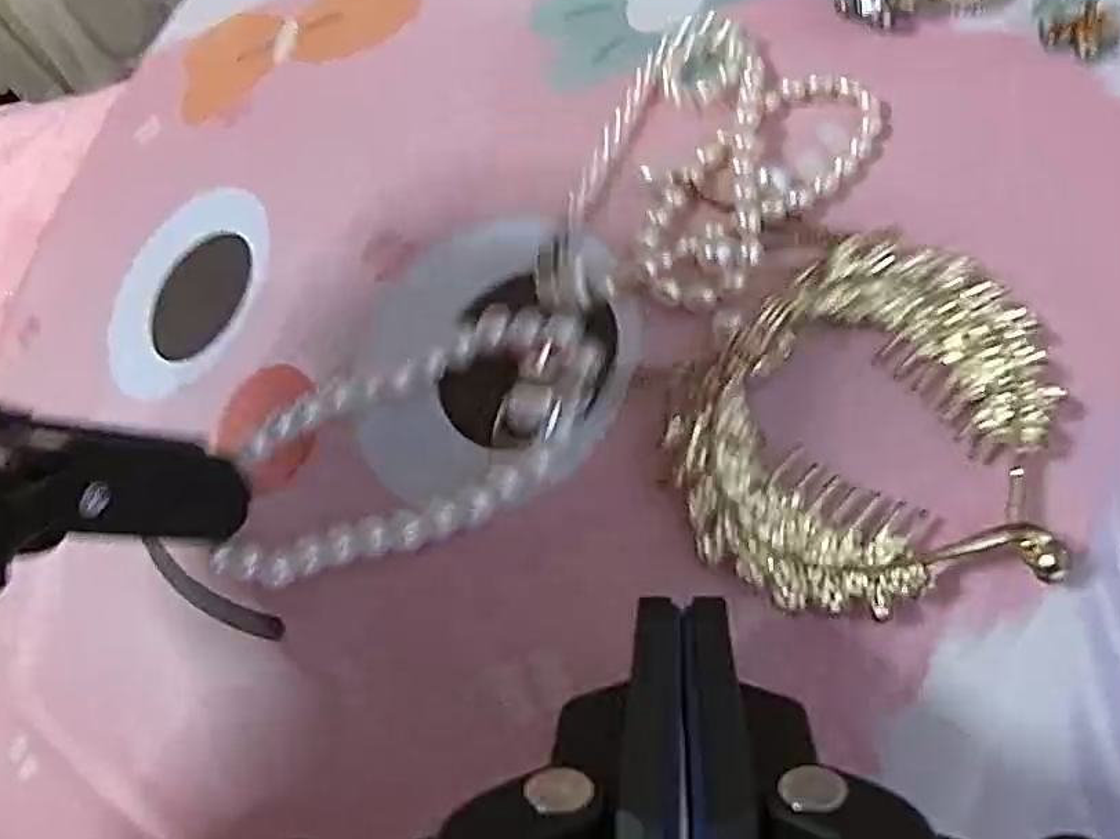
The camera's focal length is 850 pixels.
Does a 10 cm opening suffice to grasp the half-hidden gilt hair comb at <798, 530> across its width? yes
So how far away from us is the half-hidden gilt hair comb at <798, 530> in this picture (cm)? Leave out the unit. 14.8
